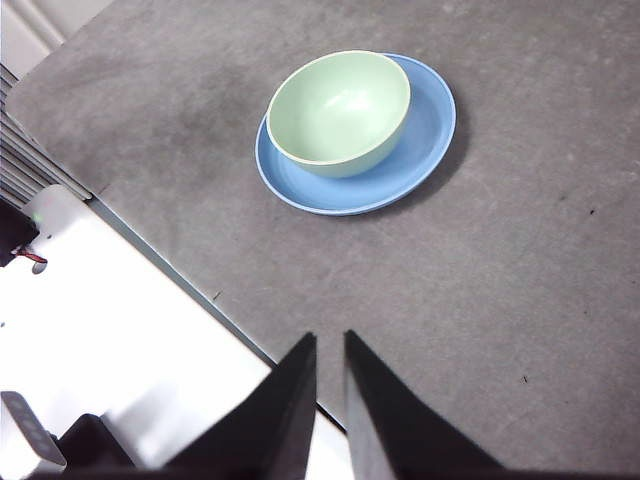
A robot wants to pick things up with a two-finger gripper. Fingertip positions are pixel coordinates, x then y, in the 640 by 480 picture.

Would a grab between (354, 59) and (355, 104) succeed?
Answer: Yes

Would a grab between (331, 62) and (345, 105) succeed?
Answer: Yes

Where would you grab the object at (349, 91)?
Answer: [[263, 161], [339, 142]]

